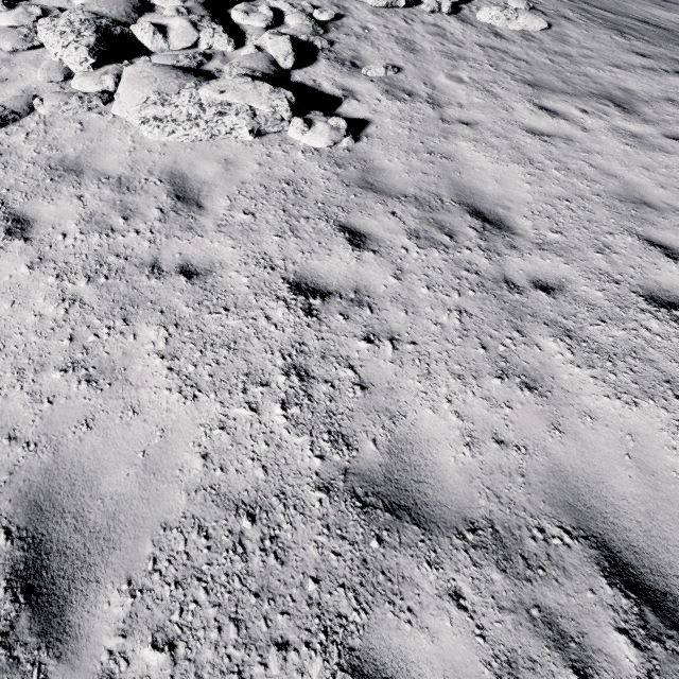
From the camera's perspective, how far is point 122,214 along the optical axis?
4297 mm

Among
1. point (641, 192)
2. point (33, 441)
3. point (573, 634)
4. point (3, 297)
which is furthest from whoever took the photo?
point (641, 192)

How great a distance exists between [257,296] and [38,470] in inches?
92.7

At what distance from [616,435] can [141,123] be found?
24.1 feet

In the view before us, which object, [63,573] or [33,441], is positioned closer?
[63,573]

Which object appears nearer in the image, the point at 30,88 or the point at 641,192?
the point at 641,192

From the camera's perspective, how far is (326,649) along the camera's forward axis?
7.02ft

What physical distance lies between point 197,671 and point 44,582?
3.98 feet

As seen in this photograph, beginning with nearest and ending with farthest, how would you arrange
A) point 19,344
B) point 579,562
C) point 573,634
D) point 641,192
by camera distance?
point 573,634, point 579,562, point 19,344, point 641,192

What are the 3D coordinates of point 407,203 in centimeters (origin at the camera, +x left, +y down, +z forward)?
(-97, -193, 481)

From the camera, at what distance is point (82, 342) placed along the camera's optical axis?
131 inches

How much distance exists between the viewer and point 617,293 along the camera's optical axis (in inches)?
158

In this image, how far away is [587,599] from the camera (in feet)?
7.68

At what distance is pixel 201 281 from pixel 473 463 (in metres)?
3.29

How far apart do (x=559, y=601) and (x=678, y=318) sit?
3413mm

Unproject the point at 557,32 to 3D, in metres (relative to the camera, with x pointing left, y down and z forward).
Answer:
(-6.30, -8.88, 9.81)

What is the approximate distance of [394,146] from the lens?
568 cm

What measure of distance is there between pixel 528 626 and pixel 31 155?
7726 mm

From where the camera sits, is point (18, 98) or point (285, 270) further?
point (18, 98)

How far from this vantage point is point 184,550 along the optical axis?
95.7 inches

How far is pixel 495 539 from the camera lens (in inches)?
100.0

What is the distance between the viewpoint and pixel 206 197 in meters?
4.53

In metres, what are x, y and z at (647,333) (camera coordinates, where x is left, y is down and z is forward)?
(-3.35, -0.06, 3.70)
